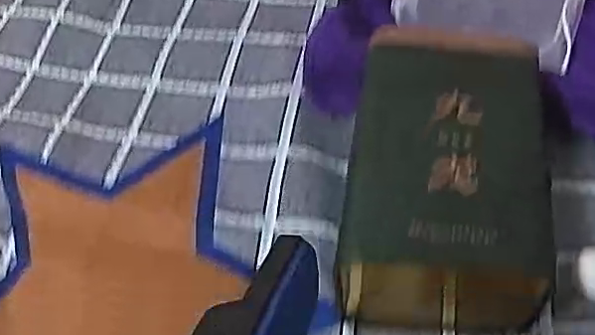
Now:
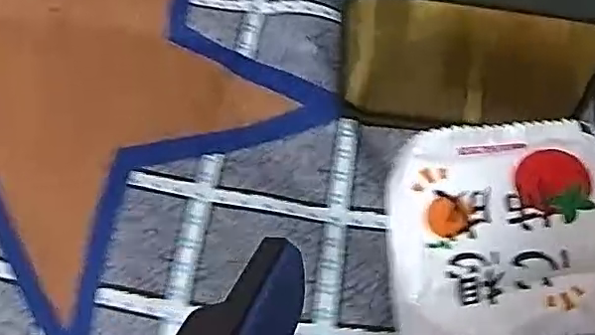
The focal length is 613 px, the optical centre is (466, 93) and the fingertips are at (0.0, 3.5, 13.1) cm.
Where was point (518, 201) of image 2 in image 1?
out of view
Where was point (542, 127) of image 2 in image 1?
out of view
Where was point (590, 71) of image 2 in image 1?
[540, 294]
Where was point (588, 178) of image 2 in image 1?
out of view
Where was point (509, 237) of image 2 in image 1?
out of view
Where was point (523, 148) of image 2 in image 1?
out of view
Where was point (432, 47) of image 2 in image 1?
[411, 276]
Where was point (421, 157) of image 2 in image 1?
out of view
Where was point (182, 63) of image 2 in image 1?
[210, 273]
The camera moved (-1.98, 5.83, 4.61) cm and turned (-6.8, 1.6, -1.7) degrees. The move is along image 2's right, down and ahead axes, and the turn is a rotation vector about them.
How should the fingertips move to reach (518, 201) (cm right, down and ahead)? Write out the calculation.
Same point in image 1: out of view, so can't triangulate
Estimated depth ≈ 15.8 cm
Right of the camera = (x - centre x) · depth / focal length = (518 - 466) · 15.8 / 613 = 1.3 cm
Down from the camera = (y - centre y) · depth / focal length = (201 - 93) · 15.8 / 613 = 2.8 cm
From the fingertips = (right, down, depth) - fingertips = (1.3, 2.8, 15.8) - (0.0, 3.5, 13.1) = (1.3, -0.7, 2.7) cm
Is that point where the fingertips would close? no
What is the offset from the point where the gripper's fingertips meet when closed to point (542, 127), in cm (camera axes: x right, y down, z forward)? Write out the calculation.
Same point in image 1: out of view, so can't triangulate
Estimated depth ≈ 17.2 cm
Right of the camera = (x - centre x) · depth / focal length = (542 - 466) · 17.2 / 613 = 2.1 cm
Down from the camera = (y - centre y) · depth / focal length = (127 - 93) · 17.2 / 613 = 1.0 cm
From the fingertips = (right, down, depth) - fingertips = (2.1, 1.0, 17.2) - (0.0, 3.5, 13.1) = (2.1, -2.5, 4.1) cm
Is that point where the fingertips would close? no
